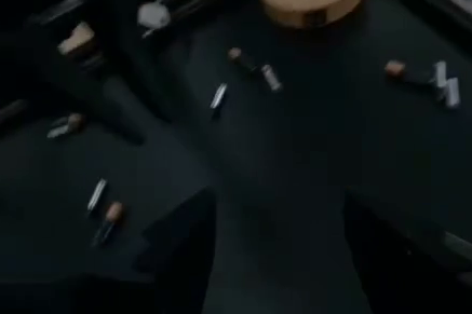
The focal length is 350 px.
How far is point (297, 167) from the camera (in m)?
0.367
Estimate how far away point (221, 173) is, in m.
0.389
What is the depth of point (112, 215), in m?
0.390
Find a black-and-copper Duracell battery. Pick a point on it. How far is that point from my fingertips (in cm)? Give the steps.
Where the fingertips would meet: pixel (277, 199), depth ≈ 10.9 cm
Black-and-copper Duracell battery: pixel (115, 214), depth ≈ 39.0 cm
Ahead = object depth − fingertip depth = 39.0 − 10.9 = 28.1 cm
Right of the fingertips ≈ -15.4 cm
Down from the fingertips ≈ 6.5 cm
Distance = √(ahead² + right² + down²) = √(28.1² + (-15.4)² + 6.5²) = 32.7 cm
